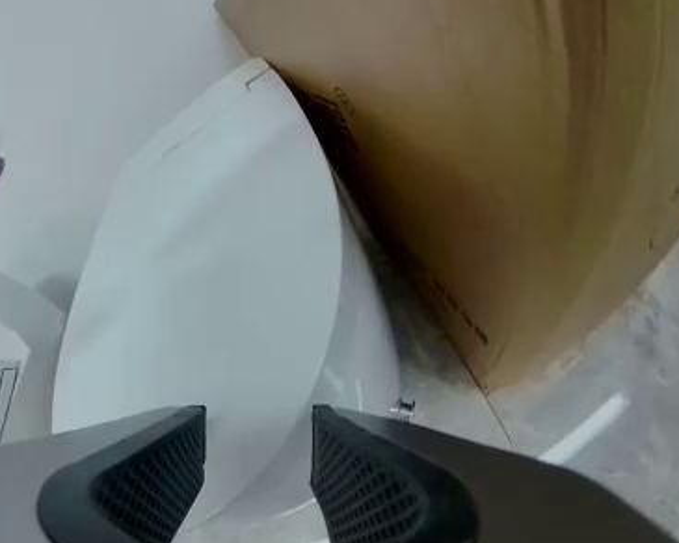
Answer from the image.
Question: Distance from camera to pixel (175, 15) minus distance to pixel (203, 157): what is it in inches? A rough figure will do.
Answer: 6

Question: how far is it pixel (84, 158) to pixel (473, 170)
Give it in inches. A rough figure will do.
Answer: 36

Question: Pixel (175, 15) to pixel (203, 157), how far in inches? A rough figure will do.
Answer: 21

Question: Give me the depth of pixel (186, 190). Give it in inches. A rough figure will do.
Answer: 11

Question: I'd like the distance from the camera to pixel (84, 158). Give it in inches. A rough figure will do.
Answer: 22

Question: How far away does pixel (464, 391) sit from the point where this was shot in inches? A rough figure will do.
Answer: 19

Question: At what distance from the camera does pixel (45, 337) appear in inches? A rough figure will do.
Answer: 22

Question: Estimate the true distance between pixel (186, 190) and pixel (45, 337). Give it in inches. A rough figure will do.
Answer: 34

